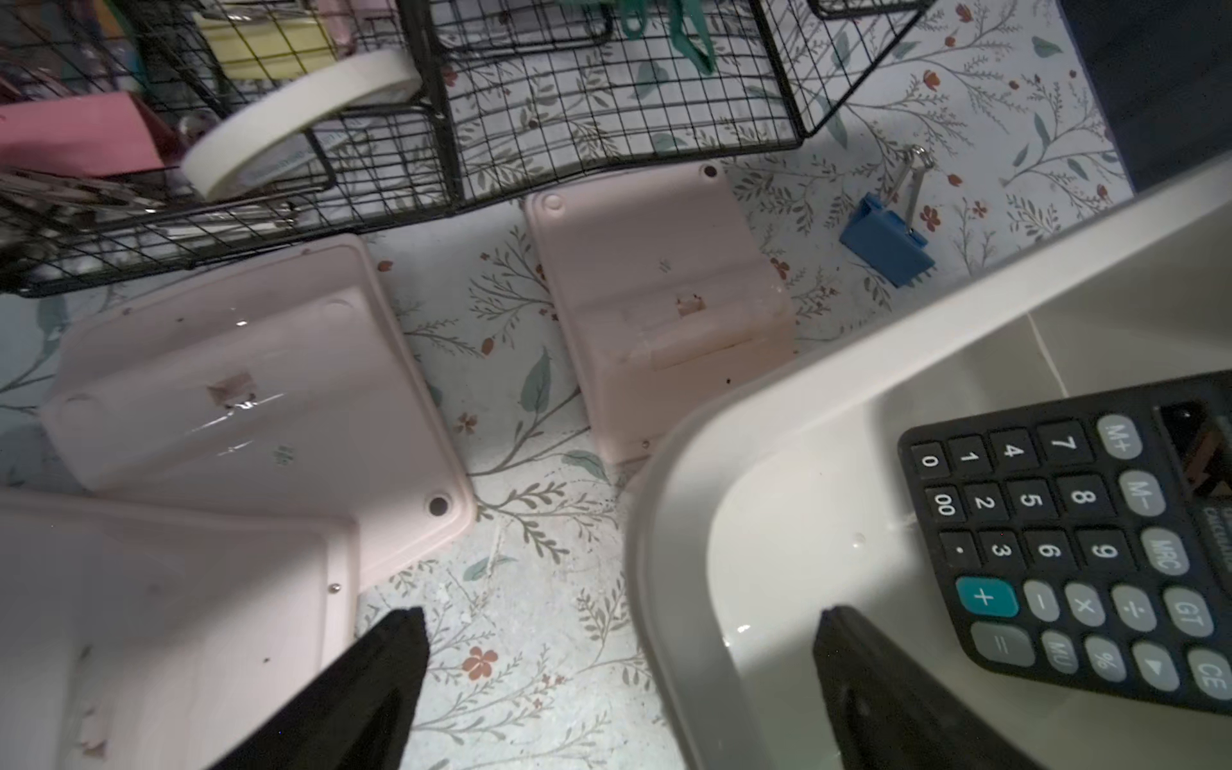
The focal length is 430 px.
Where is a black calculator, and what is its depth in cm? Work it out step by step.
Position in the image: (1071, 498)
Opposite edges: (1065, 399), (1065, 685)
Size in the image = 685 - 399 = 286 px
Actual size ≈ 11.7 cm
Depth = focal length · actual size / size in the image = 430 · 11.7 / 286 = 17.6 cm
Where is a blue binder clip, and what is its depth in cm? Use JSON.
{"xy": [879, 236], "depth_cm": 26.0}
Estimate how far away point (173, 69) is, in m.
0.178
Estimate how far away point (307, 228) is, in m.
0.203
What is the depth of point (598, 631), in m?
0.207
